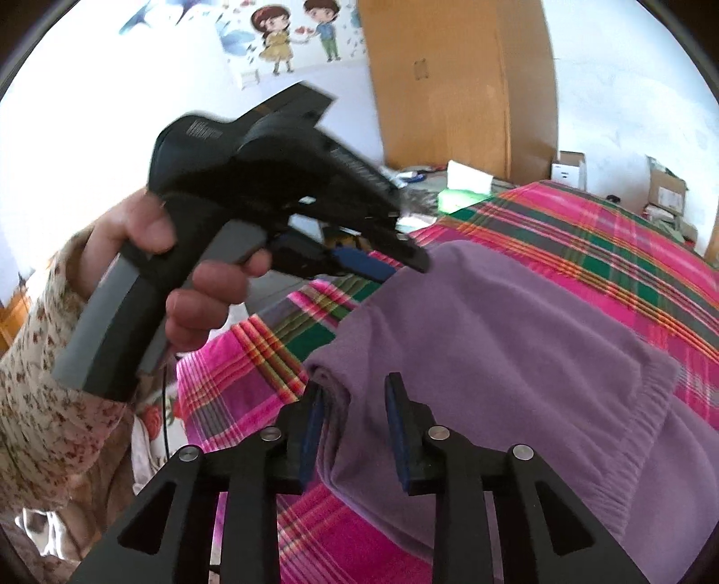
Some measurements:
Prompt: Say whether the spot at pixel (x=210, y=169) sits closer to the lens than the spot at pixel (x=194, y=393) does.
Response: Yes

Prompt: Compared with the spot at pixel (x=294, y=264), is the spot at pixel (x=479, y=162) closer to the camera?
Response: No

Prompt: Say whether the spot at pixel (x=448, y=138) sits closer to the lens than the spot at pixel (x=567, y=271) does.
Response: No

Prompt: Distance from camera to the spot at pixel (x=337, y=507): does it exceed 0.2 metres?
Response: No

